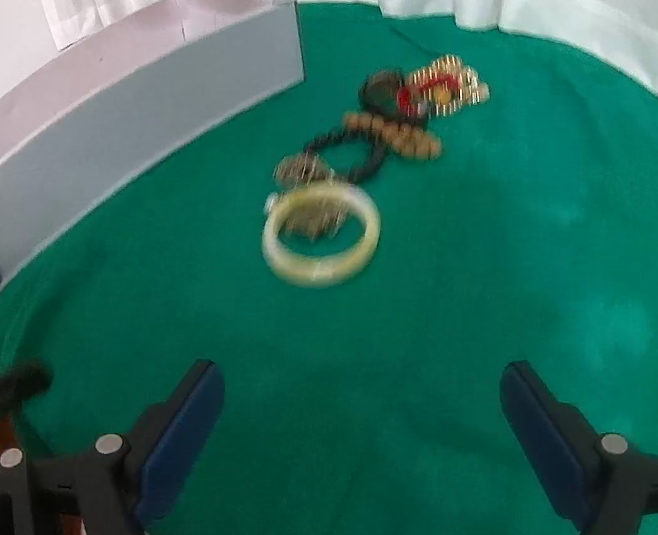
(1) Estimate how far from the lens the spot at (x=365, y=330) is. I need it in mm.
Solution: 215 millimeters
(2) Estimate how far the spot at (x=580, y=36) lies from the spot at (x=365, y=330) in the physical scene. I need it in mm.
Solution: 535 millimeters
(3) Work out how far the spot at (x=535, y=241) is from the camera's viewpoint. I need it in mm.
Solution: 235 millimeters
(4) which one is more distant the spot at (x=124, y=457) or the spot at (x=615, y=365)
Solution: The spot at (x=615, y=365)
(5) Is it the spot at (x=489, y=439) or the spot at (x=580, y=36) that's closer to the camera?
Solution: The spot at (x=489, y=439)
